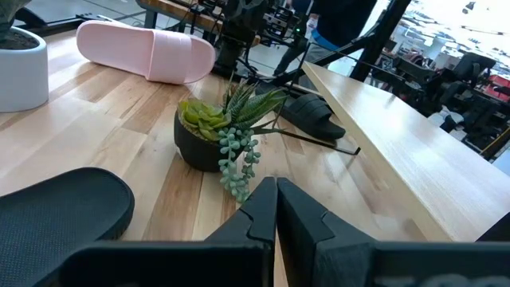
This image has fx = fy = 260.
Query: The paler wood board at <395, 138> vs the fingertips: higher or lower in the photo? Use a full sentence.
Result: In the photo, the paler wood board at <395, 138> appears higher than the fingertips.
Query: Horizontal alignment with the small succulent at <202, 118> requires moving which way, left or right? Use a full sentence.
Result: Compared with the jaws, the small succulent at <202, 118> is off to the left.
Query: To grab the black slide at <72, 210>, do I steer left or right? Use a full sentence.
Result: Horizontally, the black slide at <72, 210> is offset from the gripper to the left.
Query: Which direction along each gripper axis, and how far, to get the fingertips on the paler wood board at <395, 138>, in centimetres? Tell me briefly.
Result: Go 13.5 cm right, 3.0 cm down and 16.0 cm forward.
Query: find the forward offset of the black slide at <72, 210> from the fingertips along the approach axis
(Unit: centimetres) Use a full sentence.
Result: Projected onto the approach axis, the distance from the fingertips to the black slide at <72, 210> comes to 7.4 cm.
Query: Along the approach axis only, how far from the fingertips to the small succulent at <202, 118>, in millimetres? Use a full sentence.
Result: To be level with the small succulent at <202, 118>, the gripper must still advance 204 mm.
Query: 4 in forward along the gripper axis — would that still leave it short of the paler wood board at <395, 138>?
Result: Yep
